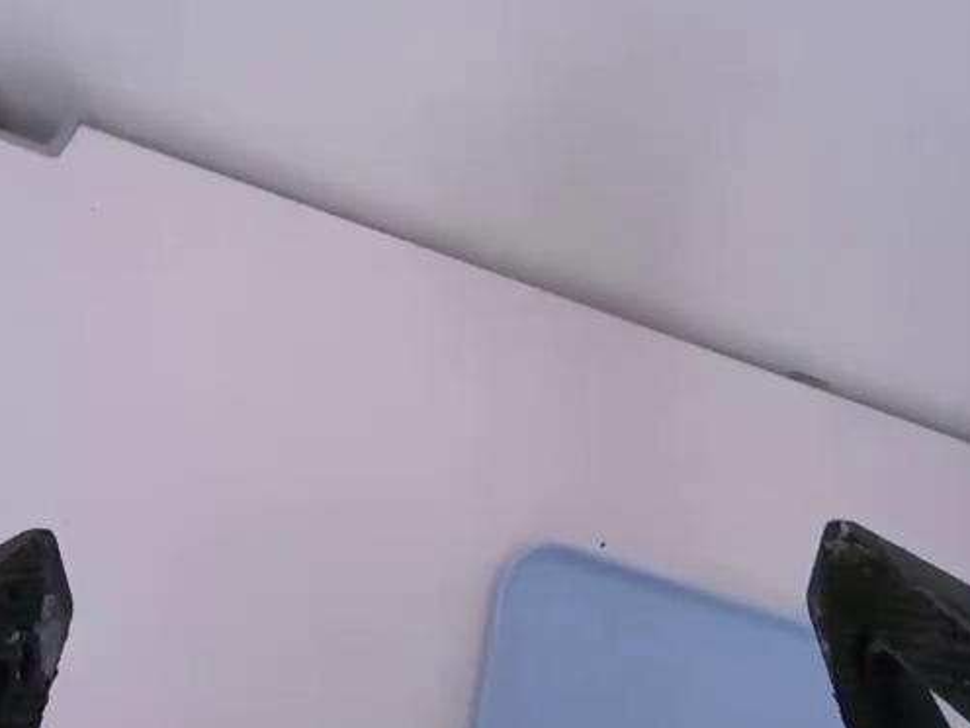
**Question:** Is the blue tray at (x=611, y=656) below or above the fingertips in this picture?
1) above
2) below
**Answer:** 2

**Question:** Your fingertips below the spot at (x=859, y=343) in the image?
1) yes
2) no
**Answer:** 1

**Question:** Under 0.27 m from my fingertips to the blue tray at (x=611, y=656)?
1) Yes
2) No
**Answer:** 2

